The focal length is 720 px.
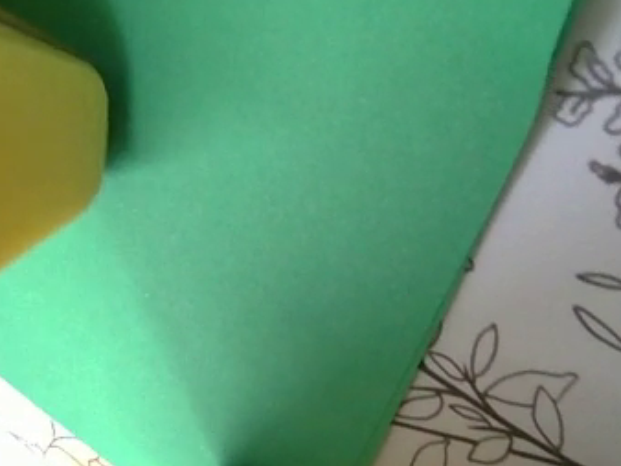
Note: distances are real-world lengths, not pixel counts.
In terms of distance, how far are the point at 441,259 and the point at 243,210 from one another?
0.02 m

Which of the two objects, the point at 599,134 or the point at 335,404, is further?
the point at 335,404

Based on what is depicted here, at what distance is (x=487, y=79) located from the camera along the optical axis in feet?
0.19

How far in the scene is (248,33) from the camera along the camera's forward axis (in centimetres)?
6.6

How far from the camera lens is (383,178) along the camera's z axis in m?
0.07

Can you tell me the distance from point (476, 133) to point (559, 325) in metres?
0.02

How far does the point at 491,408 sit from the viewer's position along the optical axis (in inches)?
2.70

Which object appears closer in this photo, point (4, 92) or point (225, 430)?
point (4, 92)

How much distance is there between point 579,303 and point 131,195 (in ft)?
0.16

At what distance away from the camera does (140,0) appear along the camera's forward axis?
71mm

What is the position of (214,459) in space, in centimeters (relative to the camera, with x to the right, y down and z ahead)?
(-1.2, 2.9, 9.0)

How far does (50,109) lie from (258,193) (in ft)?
0.07

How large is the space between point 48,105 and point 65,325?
0.132 feet

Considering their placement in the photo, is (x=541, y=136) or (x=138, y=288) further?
(x=138, y=288)

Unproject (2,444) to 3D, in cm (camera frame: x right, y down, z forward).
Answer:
(-5.4, 3.7, 12.0)

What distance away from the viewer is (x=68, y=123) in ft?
0.23

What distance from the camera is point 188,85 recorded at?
0.07m

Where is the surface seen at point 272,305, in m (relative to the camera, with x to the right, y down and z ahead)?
(-0.004, 0.008, 0.077)

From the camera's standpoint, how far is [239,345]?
8.1cm

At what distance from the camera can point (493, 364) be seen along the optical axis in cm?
6.7

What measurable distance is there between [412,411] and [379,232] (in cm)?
1.9
